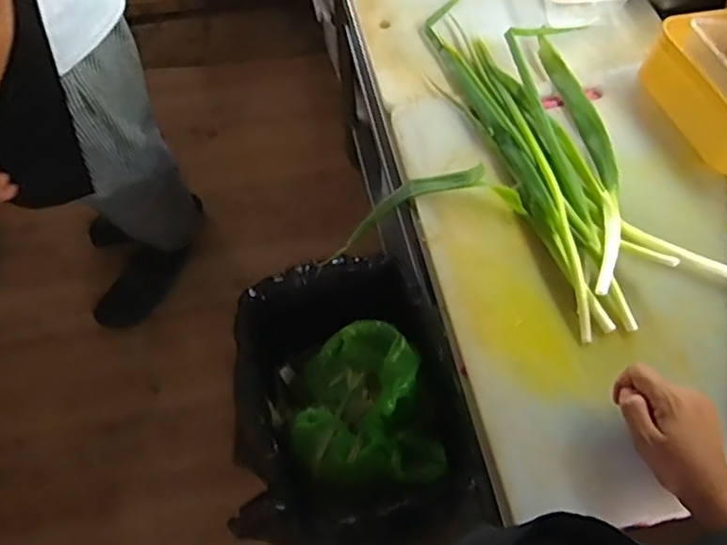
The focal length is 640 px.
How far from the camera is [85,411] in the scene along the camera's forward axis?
148.9cm

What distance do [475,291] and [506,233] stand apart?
0.08 metres

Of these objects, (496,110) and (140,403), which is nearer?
(496,110)

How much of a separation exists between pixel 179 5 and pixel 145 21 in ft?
0.44

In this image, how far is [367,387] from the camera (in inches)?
40.50

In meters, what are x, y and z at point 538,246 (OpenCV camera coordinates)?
(0.189, -0.028, 0.680)

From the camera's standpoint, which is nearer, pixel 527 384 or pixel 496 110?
pixel 527 384

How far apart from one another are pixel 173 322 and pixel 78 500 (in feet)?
1.48

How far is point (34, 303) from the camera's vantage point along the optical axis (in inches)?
61.53

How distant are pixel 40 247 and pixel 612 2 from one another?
1.39 meters

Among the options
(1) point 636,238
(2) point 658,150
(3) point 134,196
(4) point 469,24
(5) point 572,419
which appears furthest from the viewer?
(3) point 134,196

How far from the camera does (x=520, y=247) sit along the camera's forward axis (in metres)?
0.68

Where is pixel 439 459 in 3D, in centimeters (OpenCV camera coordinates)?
(11.5, 28.1, 95.5)

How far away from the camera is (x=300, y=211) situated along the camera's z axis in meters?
1.74

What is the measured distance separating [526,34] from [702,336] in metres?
0.43

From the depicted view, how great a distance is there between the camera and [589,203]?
0.69m

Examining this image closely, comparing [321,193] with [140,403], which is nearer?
[140,403]

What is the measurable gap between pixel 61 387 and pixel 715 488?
55.69 inches

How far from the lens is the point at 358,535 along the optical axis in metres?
0.87

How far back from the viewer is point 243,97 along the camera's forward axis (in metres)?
2.15

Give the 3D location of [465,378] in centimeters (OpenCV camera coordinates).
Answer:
(10.1, 10.5, 62.5)

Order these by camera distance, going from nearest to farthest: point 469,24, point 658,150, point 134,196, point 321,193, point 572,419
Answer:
point 572,419 → point 658,150 → point 469,24 → point 134,196 → point 321,193

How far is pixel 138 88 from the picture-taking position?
114.6 centimetres
